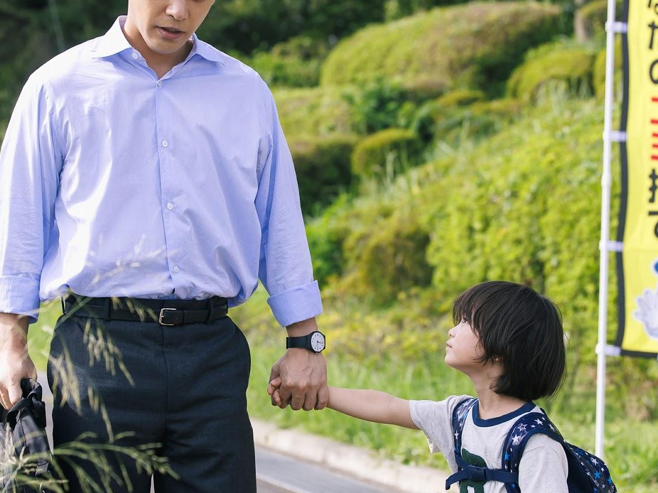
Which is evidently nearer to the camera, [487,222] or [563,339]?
[563,339]

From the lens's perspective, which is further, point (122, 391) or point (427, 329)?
point (427, 329)

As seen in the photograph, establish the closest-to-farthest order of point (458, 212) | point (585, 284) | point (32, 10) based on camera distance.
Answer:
1. point (585, 284)
2. point (458, 212)
3. point (32, 10)

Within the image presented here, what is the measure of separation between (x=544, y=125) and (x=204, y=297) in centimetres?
987

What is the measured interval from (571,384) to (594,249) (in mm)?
1159

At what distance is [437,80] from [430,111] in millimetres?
1500

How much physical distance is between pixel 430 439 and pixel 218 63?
3.33 feet

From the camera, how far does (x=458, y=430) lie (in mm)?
2729

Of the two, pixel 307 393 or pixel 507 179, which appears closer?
pixel 307 393

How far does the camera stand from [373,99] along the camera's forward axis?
1633 centimetres

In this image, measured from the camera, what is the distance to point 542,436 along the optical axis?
2.57m

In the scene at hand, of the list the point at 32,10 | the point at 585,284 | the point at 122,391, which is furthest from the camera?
the point at 32,10

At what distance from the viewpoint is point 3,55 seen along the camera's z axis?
23535 millimetres

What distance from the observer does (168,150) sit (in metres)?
2.60

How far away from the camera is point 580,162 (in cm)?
912

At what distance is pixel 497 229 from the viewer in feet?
31.5

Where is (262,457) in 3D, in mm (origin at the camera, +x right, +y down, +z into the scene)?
(-416, 1333, 7547)

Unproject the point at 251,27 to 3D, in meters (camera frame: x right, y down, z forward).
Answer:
(-1.60, -4.54, 24.78)

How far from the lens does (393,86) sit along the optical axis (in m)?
16.5

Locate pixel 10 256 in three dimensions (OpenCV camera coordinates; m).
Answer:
(-0.68, 0.02, 2.57)

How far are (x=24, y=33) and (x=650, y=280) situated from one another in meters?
19.7

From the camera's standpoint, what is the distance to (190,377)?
2.57 metres

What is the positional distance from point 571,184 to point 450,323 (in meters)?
1.43
